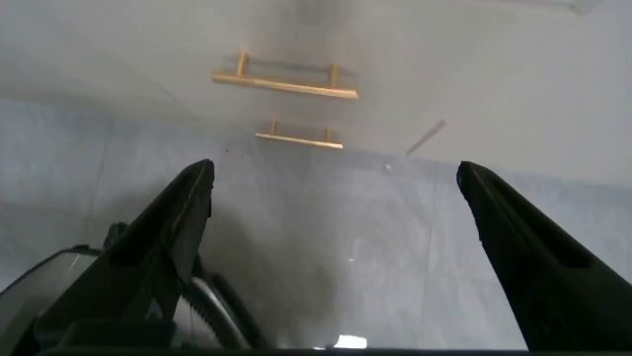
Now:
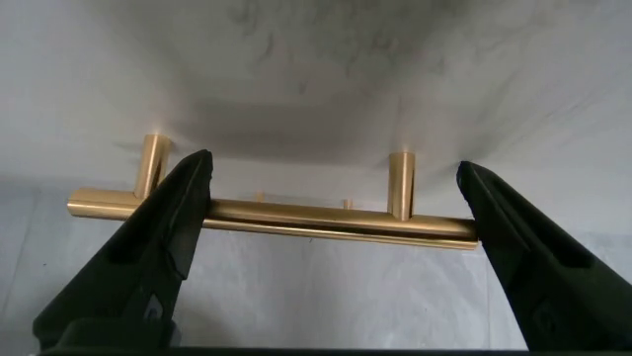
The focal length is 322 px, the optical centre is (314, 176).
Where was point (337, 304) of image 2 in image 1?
[322, 214]
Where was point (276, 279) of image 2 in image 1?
[281, 194]
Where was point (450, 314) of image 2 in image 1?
[402, 226]
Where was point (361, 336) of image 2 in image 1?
[338, 238]
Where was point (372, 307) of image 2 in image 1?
[347, 218]
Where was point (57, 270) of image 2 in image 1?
[128, 179]
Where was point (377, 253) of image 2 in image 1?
[353, 180]
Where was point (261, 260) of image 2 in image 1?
[270, 180]
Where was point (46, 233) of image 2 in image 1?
[121, 153]
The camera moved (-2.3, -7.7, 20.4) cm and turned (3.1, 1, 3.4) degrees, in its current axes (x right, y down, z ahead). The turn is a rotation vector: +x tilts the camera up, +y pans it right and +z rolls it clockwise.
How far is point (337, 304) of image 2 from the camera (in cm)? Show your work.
In image 1: (322, 214)
Lens distortion: small
Corrected for the turn = (322, 214) rotated by (-3.1, -1, -3.4) degrees = (319, 231)
Parallax in y = 231 - 304 = -73 px
Pixels from centre = 231 - 176 = 55 px
Depth = (focal length * move down - pixels from centre * move ahead) / parallax = (322 * (-7.7) - 55 * 20.4) / (-73) = (-2479.4 - 1122) / (-73) = -3601.4 / (-73) = 49.3 cm
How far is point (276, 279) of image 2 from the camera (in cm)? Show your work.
In image 1: (281, 194)
Lens distortion: small
Corrected for the turn = (281, 194) rotated by (-3.1, -1, -3.4) degrees = (277, 214)
Parallax in y = 214 - 279 = -65 px
Pixels from centre = 214 - 176 = 38 px
Depth = (focal length * move down - pixels from centre * move ahead) / parallax = (322 * (-7.7) - 38 * 20.4) / (-65) = (-2479.4 - 775.2) / (-65) = -3254.6 / (-65) = 50.1 cm
